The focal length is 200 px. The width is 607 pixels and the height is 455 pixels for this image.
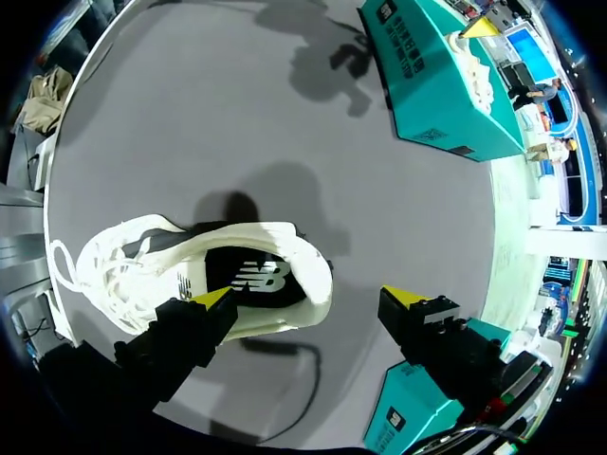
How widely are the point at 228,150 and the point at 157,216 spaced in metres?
0.110

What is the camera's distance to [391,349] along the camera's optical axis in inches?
10.58

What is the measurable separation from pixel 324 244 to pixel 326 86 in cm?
21.5

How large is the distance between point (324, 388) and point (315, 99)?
434 mm

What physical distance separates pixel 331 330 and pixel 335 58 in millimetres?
405

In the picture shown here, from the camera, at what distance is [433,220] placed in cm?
28.6

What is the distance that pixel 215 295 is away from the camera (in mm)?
93

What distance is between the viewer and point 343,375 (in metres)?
0.247

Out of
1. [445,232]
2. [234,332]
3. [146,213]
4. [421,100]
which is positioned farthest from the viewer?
[445,232]

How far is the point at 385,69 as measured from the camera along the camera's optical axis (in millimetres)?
256

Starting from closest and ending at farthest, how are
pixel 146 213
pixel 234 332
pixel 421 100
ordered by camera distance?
1. pixel 234 332
2. pixel 146 213
3. pixel 421 100

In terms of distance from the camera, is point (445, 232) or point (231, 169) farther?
point (445, 232)

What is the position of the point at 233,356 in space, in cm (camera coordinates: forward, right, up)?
(20.6, -9.7, -18.2)

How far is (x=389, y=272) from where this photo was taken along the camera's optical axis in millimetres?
262

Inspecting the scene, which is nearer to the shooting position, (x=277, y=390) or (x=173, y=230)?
(x=173, y=230)

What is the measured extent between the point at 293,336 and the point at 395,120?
34.1 centimetres

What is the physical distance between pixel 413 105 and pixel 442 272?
0.283 m

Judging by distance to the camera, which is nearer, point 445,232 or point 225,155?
point 225,155

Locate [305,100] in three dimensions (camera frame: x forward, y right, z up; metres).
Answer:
(0.230, -0.003, 0.153)

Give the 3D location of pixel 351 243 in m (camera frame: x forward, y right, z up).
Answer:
(0.245, 0.054, -0.031)

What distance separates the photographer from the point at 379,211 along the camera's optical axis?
0.841 feet

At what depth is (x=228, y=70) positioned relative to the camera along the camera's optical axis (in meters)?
0.202

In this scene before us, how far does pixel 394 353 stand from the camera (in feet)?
0.890
